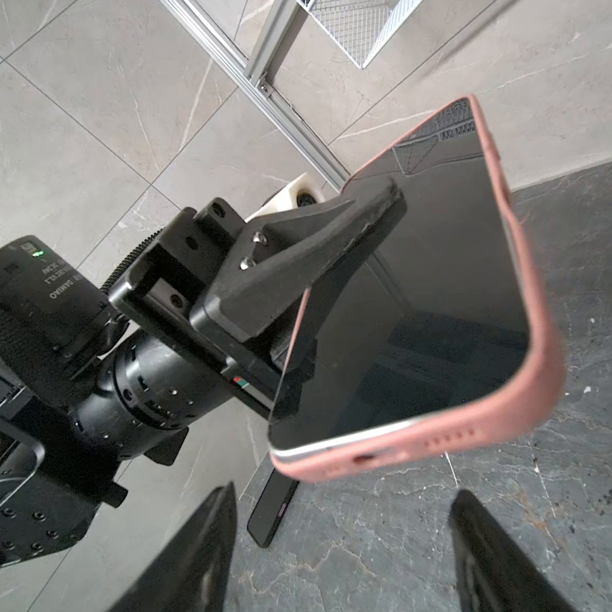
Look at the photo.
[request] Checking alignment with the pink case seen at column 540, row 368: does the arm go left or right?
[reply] Right
